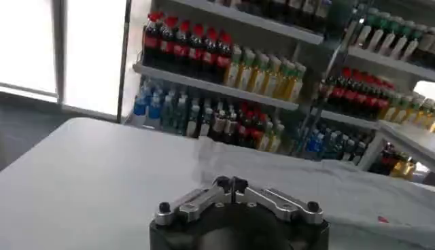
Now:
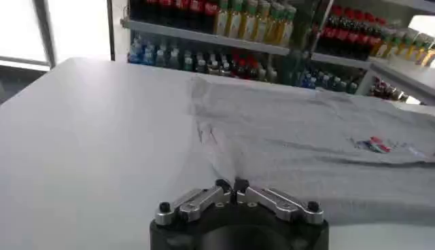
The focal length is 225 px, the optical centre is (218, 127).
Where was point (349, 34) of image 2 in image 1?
[358, 95]
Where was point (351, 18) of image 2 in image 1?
[359, 79]
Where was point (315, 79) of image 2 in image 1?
[322, 136]
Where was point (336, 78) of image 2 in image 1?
[344, 136]
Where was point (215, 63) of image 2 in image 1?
[222, 112]
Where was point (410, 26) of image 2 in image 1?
[415, 91]
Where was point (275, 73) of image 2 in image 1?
[282, 127]
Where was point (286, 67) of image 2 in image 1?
[293, 121]
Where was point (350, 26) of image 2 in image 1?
[358, 87]
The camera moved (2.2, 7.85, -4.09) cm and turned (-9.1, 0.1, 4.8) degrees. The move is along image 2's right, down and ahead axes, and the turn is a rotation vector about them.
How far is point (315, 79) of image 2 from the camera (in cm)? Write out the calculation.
Match in image 1: (322, 136)
Lens distortion: small
With the camera's turn undone = (322, 136) rotated by (9.1, -0.1, -4.8) degrees = (321, 91)
Parallax in y = 91 - 79 = 12 px
Pixels from centre = 91 - 127 = -36 px
Depth = (focal length × move down - pixels from centre × move ahead) / parallax = (225 × 7.85 - (-36) × (-4.09)) / 12 = (1766.25 - 147.24) / 12 = 1619.01 / 12 = 134.9 cm
